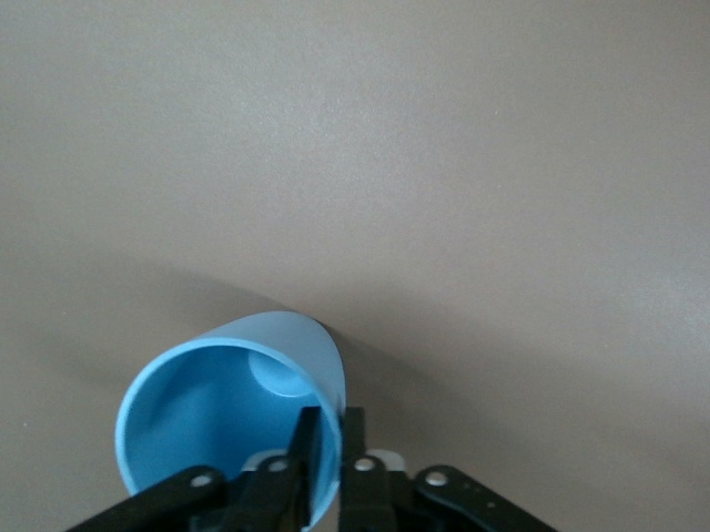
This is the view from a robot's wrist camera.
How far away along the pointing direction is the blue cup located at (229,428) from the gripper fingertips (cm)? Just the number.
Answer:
4.0
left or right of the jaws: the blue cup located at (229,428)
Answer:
left
